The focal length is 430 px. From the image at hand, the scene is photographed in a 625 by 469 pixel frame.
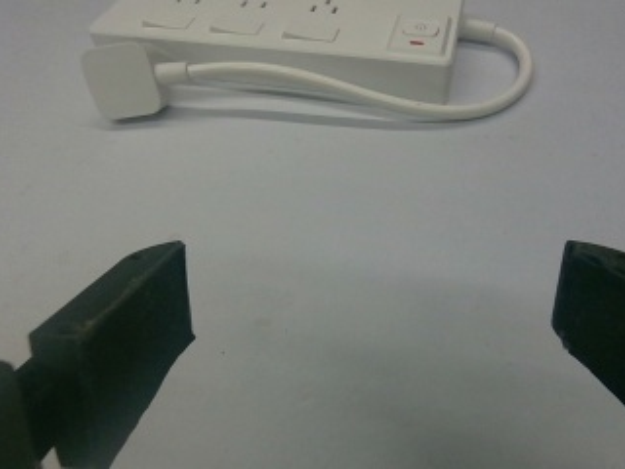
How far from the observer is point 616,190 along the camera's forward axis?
7.08 inches

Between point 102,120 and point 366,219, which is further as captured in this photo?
point 102,120

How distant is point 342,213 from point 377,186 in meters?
0.022

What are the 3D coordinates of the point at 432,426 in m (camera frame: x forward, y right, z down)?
(0.133, 0.038, 0.061)

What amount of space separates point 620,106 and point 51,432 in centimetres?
26.4

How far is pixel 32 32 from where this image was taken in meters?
0.314

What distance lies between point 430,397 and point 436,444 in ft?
0.046

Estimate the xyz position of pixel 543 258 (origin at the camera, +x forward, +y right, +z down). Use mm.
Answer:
(164, 92, 10)

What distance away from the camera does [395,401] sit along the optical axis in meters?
0.138

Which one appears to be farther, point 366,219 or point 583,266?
point 366,219

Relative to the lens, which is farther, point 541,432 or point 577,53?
point 577,53

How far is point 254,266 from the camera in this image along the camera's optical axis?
0.175 metres

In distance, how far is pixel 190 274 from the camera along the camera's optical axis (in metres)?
0.175

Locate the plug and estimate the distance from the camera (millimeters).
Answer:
(118, 83), 224 millimeters

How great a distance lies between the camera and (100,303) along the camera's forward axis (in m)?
0.070

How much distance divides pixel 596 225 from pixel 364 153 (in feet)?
0.349

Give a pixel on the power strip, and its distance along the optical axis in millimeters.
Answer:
(299, 38), 228 millimeters

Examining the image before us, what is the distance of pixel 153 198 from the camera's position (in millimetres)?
203

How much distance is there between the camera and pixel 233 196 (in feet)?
0.655
